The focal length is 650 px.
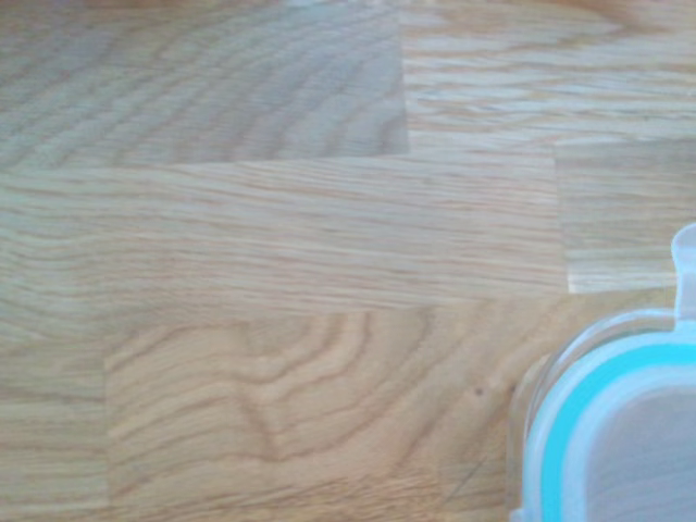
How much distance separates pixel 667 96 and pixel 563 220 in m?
0.06

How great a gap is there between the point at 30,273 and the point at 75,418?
46mm

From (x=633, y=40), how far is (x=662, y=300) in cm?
9.4

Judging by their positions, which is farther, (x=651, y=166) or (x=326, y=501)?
(x=651, y=166)

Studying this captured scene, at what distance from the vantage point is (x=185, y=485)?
0.655ft

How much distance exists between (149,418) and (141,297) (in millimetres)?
37

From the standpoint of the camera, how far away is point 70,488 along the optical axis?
19.5 cm

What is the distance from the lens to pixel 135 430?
200 millimetres

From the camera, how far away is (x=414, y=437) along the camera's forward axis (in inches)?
8.29

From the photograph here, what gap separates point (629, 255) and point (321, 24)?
13.2cm

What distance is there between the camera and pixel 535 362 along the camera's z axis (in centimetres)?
21.9

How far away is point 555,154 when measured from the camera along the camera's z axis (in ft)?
0.75

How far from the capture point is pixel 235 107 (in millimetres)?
215

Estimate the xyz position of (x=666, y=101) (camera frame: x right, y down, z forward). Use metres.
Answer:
(0.111, -0.059, 0.236)

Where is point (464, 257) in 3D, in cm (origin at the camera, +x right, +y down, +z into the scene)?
(3.6, -0.3, 22.0)

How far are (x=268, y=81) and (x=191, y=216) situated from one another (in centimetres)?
5.2

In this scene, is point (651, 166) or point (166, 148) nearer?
point (166, 148)

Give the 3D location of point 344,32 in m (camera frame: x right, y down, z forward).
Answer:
(-0.004, -0.079, 0.223)

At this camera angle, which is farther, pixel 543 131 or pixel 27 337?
pixel 543 131

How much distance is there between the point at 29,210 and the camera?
0.665 ft

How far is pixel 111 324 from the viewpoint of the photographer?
7.96 inches
